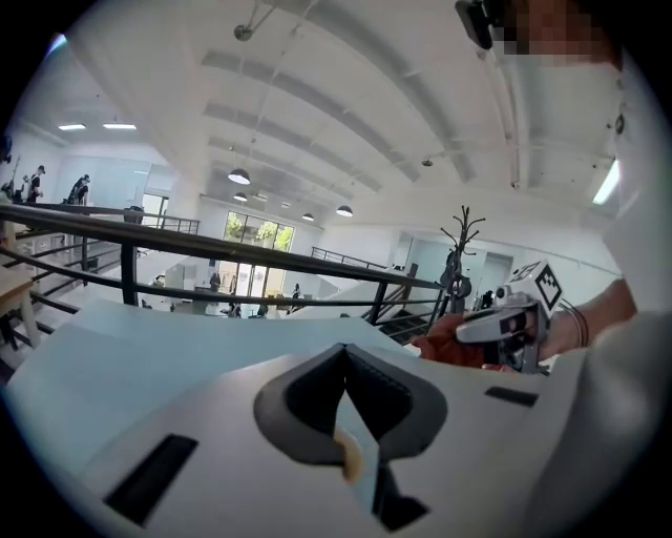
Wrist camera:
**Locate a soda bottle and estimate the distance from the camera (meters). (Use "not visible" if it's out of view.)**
not visible

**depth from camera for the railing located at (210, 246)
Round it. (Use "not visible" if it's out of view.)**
0.5 meters

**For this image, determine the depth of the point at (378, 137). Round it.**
3.0 meters

